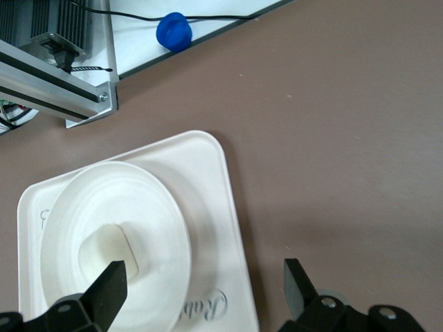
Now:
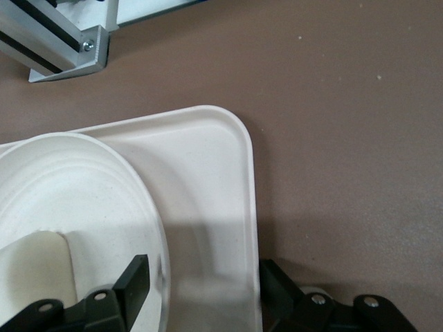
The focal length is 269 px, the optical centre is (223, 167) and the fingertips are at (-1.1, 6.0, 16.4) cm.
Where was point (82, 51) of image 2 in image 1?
[100, 101]
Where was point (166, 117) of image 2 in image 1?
[168, 141]
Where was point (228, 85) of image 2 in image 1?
[203, 113]
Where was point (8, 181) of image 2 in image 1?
[74, 199]
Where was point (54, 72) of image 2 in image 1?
[83, 119]
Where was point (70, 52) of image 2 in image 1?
[92, 103]
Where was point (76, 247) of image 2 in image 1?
[128, 231]
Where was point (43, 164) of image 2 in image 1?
[94, 184]
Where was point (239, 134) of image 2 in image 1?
[215, 146]
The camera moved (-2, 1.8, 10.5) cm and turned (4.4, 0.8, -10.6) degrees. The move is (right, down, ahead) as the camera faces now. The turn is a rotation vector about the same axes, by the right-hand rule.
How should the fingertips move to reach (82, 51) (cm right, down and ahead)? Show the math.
Match in image 1: (100, 101)
Lens distortion: small
Without the rotation = (100, 101) rotated by (-4.4, -0.8, 10.6) degrees = (110, 101)
Shift in y = 101 − 51 = 50 px
Pixels from centre = 101 − 167 = -66 px
Depth = (focal length × move down − pixels from centre × move ahead) / shift = (269 × 1.8 − (-66) × 10.5) / 50 = (484.2 − (-693)) / 50 = 1177.2 / 50 = 23.5 cm
Right of the camera ≈ -12.4 cm
Down from the camera ≈ -10.3 cm
From the fingertips = (right, down, depth) − fingertips = (-12.4, -10.3, 23.5) − (-1.1, 6.0, 16.4) = (-11.3, -16.3, 7.1) cm
Would the fingertips close on that exact spot? no
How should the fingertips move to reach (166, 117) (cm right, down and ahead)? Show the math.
Match in image 1: (168, 141)
Lens distortion: small
Without the rotation = (168, 141) rotated by (-4.4, -0.8, 10.6) degrees = (168, 152)
Shift in y = 152 − 117 = 35 px
Pixels from centre = 152 − 167 = -15 px
Depth = (focal length × move down − pixels from centre × move ahead) / shift = (269 × 1.8 − (-15) × 10.5) / 35 = (484.2 − (-157.5)) / 35 = 641.7 / 35 = 18.3 cm
Right of the camera = (x − centre x) × depth / focal length = (166 − 223) × 18.3 / 269 = -3.9 cm
Down from the camera = (y − centre y) × depth / focal length = (117 − 167) × 18.3 / 269 = -3.4 cm
From the fingertips = (right, down, depth) − fingertips = (-3.9, -3.4, 18.3) − (-1.1, 6.0, 16.4) = (-2.8, -9.4, 1.9) cm
Would the fingertips close on that exact spot? no
